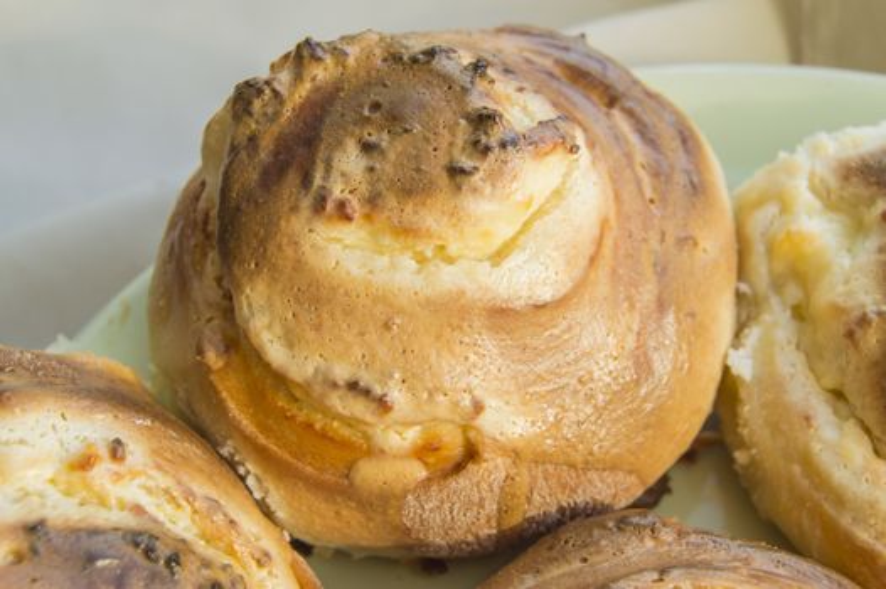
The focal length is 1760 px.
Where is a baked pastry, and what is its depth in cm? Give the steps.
Location: (448, 286)
Endpoints: (155, 327), (731, 251)
Apparent size = √((731 - 155)² + (327 - 251)²) = 581 px
Physical size ≈ 9.0 cm
Depth = focal length · physical size / apparent size = 1760 · 9.0 / 581 = 27.3 cm
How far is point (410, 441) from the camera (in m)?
0.27
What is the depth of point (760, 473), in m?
0.29
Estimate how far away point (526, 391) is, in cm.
27.0
